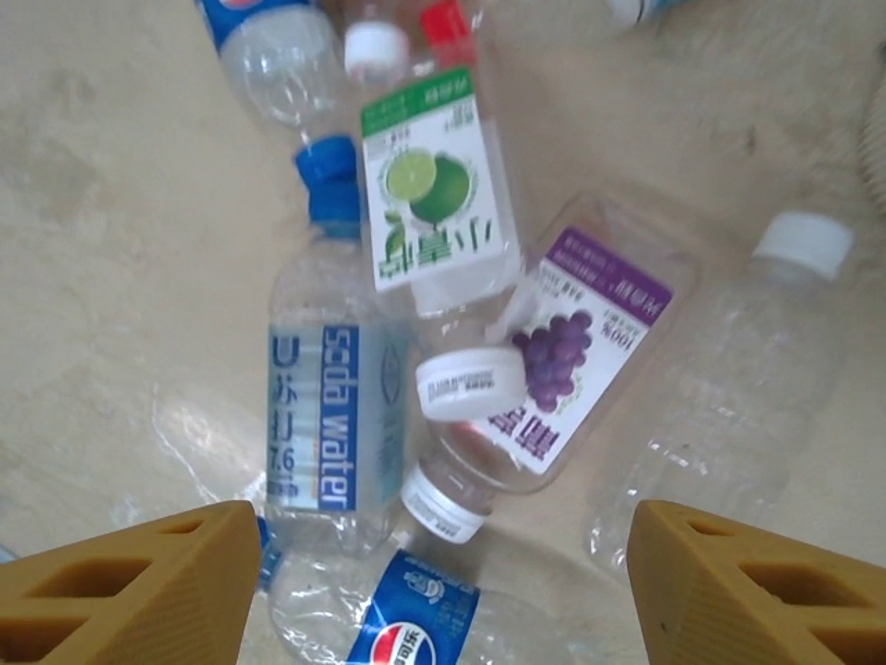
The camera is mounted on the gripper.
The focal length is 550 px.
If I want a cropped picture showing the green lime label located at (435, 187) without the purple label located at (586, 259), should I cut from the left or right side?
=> right
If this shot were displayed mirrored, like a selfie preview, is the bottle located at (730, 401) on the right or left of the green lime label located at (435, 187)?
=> left
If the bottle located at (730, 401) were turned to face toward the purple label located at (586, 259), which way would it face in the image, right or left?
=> left
